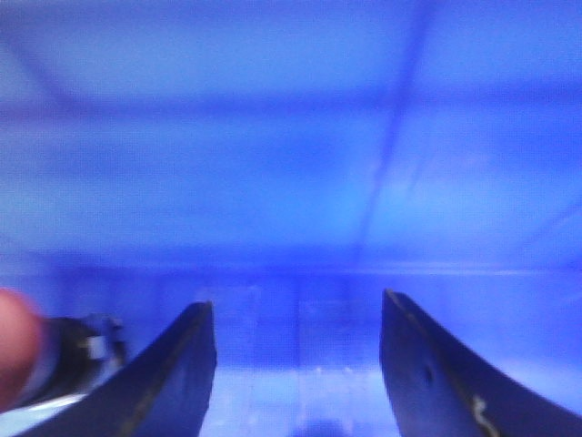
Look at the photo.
Operator: What's the z-distance of pixel <424, 202> from the camera, in centimetres? Round it. Leave out the unit.
Robot: 13
Operator: Pixel <332, 393> is how far from the camera, in centimetres? Round it. Leave out the unit.
Robot: 18
Operator: what's the real distance pixel <401, 148> to pixel <20, 363>
(Unit: centimetres) Round it. Leave out the unit.
Robot: 12
Operator: What's the depth to pixel <258, 93>, in centimetres? Round it. Leave out the unit.
Robot: 9
